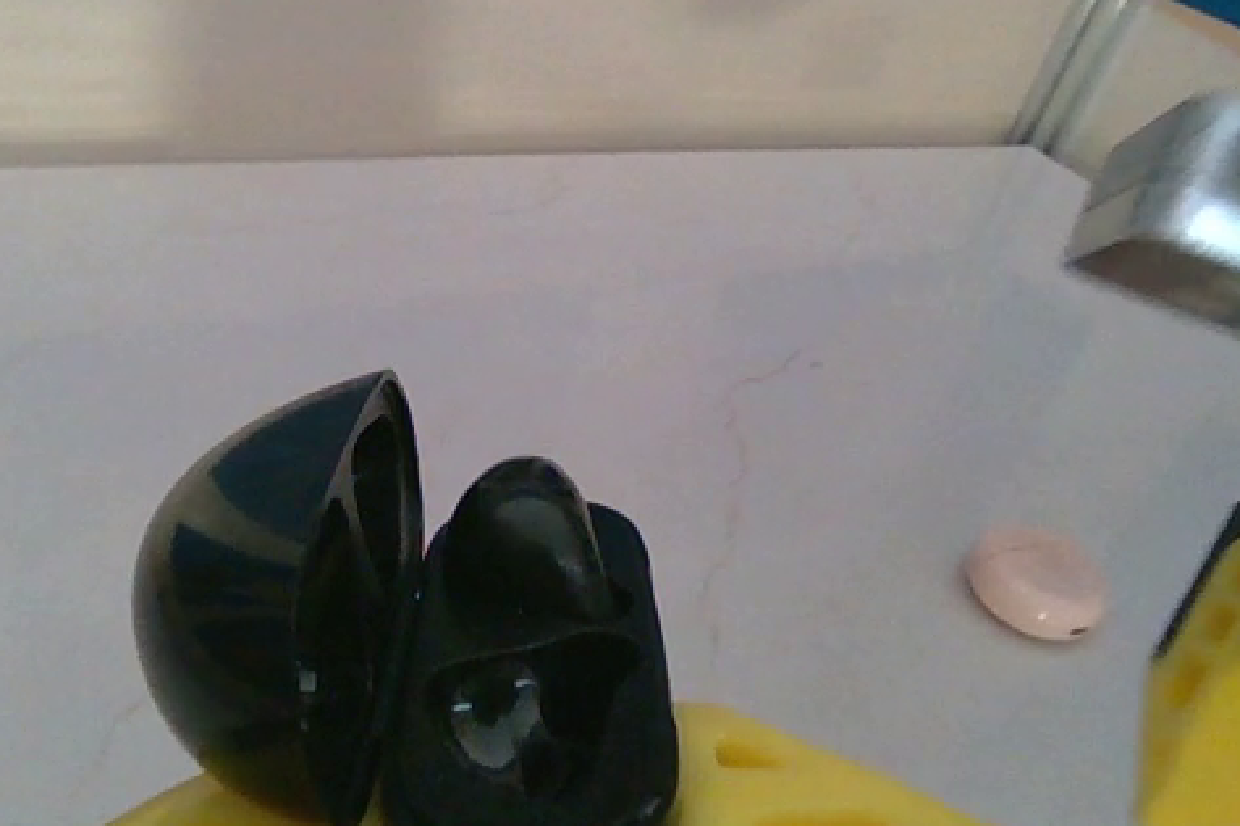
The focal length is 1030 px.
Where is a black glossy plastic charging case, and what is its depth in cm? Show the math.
Pixel: (318, 656)
Endpoints: (166, 500), (675, 783)
Size in pixels = sqrt((675 - 166)^2 + (783 - 500)^2) = 582 px
Physical size: about 3.9 cm
Depth = focal length * physical size / size in pixels = 1030 * 3.9 / 582 = 6.9 cm
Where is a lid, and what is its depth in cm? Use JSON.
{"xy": [276, 578], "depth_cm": 6.3}
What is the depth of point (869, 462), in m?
0.443
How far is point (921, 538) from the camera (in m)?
0.407
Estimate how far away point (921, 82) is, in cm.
78.4
